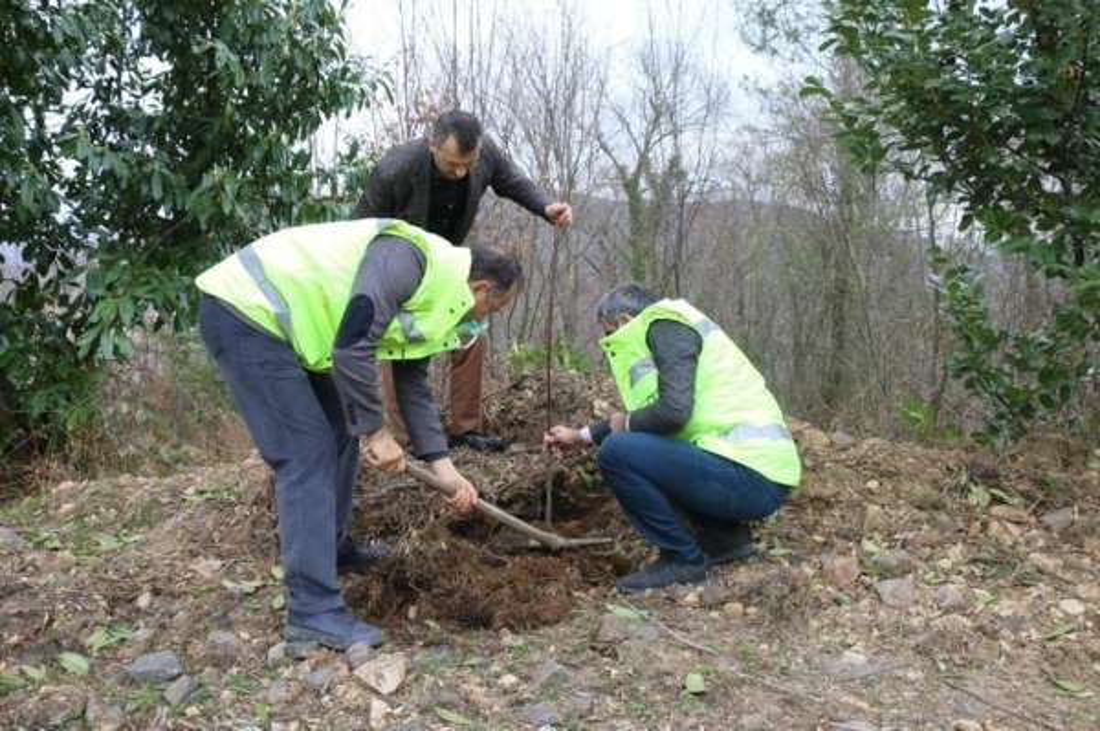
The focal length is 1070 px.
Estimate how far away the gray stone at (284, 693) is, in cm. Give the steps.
Opposite edges: (268, 689), (301, 689)
Real span ≈ 9.3 cm
Span in pixels = 301 - 268 = 33 px
Depth = focal length * real span / span in pixels = 1070 * 9.3 / 33 = 301.5 cm
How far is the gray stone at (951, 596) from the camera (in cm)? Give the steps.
Opposite edges: (933, 596), (965, 596)
Real span ≈ 10.4 cm
Span in pixels = 965 - 933 = 32 px
Depth = focal length * real span / span in pixels = 1070 * 10.4 / 32 = 347.8 cm
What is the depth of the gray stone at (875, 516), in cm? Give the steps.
Opposite edges: (874, 503), (874, 532)
Real span ≈ 10.9 cm
Span in pixels = 532 - 503 = 29 px
Depth = focal length * real span / span in pixels = 1070 * 10.9 / 29 = 402.2 cm
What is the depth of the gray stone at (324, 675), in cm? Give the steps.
Opposite edges: (307, 684), (346, 666)
Real span ≈ 12.1 cm
Span in pixels = sqrt((346 - 307)^2 + (684 - 666)^2) = 43 px
Depth = focal length * real span / span in pixels = 1070 * 12.1 / 43 = 301.1 cm
